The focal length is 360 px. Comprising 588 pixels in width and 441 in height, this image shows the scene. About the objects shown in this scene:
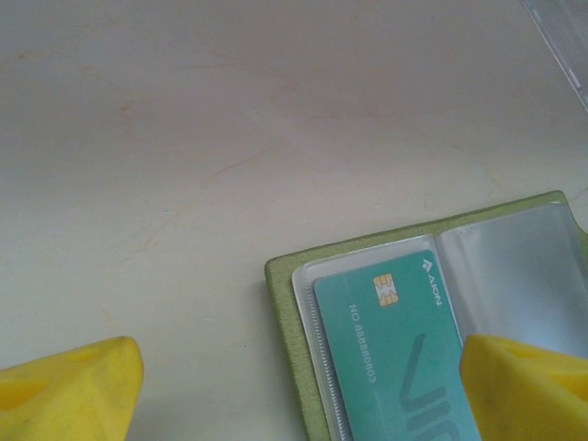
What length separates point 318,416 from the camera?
12.2 centimetres

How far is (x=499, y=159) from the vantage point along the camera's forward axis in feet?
0.584

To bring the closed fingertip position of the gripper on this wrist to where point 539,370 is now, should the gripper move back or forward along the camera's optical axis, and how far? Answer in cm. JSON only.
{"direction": "back", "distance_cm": 2.4}

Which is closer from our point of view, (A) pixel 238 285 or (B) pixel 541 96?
(A) pixel 238 285

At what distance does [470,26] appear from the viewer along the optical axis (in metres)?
0.190

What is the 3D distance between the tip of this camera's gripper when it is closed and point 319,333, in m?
0.033

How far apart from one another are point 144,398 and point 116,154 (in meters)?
0.091

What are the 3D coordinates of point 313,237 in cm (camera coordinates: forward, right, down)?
(15.0, 0.8, 0.7)

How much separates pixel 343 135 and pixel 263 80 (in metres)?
0.043

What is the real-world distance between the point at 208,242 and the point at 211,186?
0.074ft

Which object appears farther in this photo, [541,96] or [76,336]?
[541,96]

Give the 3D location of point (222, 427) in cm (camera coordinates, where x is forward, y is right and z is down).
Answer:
(12.9, -2.6, 7.5)

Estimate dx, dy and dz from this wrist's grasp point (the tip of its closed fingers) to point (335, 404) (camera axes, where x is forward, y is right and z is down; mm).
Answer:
(29, 13, 28)

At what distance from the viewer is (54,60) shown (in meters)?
0.141

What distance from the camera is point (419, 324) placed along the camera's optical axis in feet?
0.442

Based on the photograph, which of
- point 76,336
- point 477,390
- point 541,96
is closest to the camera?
point 477,390

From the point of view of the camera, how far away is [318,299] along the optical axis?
0.126 metres

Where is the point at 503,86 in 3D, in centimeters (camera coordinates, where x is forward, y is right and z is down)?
(18.7, 10.9, -7.0)

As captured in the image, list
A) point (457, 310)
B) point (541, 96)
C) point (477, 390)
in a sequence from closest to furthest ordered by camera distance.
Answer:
point (477, 390)
point (457, 310)
point (541, 96)

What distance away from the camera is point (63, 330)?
125mm

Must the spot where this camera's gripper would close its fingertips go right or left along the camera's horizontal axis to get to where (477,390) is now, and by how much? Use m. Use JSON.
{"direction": "right", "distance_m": 0.043}

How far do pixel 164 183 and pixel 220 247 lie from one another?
3.4 cm

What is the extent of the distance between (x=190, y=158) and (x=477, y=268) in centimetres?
13.0

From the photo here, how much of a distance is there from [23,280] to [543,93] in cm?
25.5

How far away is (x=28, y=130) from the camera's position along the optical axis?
5.29 inches

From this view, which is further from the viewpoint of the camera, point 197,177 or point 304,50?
point 304,50

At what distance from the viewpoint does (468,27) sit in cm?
19.0
